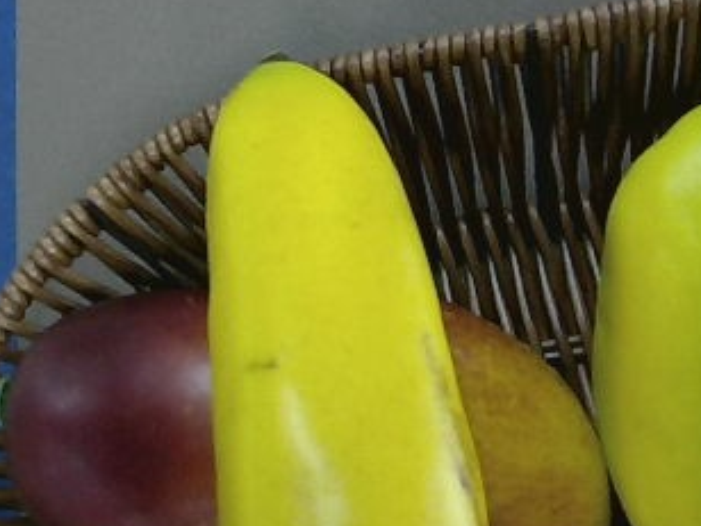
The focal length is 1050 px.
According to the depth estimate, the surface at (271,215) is 6 inches from the camera.
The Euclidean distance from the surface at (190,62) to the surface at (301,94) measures 5 inches.
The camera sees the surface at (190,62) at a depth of 11 inches.
